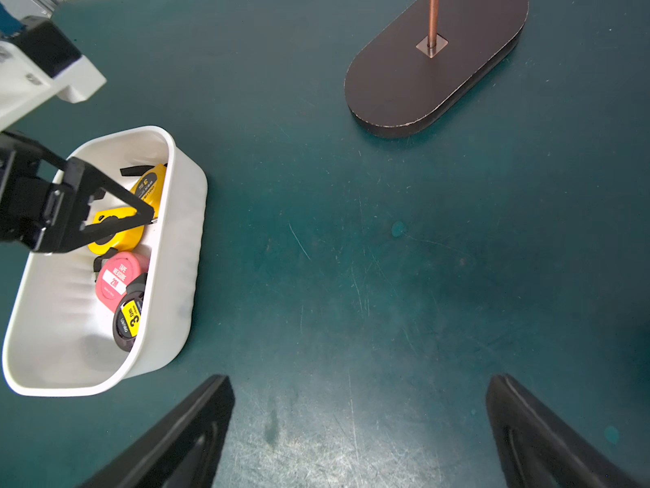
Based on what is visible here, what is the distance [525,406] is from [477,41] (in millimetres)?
341

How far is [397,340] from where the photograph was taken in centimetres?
24.5

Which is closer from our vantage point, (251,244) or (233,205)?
(251,244)

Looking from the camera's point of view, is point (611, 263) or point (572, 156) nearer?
point (611, 263)

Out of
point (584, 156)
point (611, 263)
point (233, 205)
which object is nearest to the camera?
point (611, 263)

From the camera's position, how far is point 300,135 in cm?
34.3

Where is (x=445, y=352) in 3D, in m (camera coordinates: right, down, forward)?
(0.106, 0.087, 0.230)

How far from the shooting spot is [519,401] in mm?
73

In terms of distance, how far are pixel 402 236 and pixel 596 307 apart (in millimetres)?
166

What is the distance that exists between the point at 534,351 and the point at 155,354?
33.3 centimetres

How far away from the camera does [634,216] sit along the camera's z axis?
210 mm

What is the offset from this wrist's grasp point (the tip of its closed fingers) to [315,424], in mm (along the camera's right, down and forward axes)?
(-17, 101, 154)

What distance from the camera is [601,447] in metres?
0.18

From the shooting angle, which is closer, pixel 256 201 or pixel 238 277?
pixel 238 277

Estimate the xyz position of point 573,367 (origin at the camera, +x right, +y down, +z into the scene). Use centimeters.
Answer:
(19.6, 9.1, 19.8)

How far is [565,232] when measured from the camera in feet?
0.73

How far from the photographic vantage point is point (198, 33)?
18.38 inches

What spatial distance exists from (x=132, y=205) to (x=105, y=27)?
51.7 cm

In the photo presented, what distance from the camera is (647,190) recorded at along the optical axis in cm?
21.1

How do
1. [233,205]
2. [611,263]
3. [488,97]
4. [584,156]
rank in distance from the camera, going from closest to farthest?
[611,263] → [584,156] → [488,97] → [233,205]

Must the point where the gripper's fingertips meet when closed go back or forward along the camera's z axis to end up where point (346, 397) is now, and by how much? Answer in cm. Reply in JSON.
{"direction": "forward", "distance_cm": 15.1}

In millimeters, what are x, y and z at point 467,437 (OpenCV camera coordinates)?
(114, 144, 210)

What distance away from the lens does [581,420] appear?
0.620 ft

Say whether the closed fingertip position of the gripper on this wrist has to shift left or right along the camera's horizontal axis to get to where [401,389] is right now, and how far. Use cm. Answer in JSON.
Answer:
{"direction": "right", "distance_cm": 5.7}

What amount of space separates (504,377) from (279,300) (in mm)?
233

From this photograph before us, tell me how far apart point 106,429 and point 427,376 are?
33.9 cm

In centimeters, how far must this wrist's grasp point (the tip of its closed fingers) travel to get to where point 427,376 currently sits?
16.6
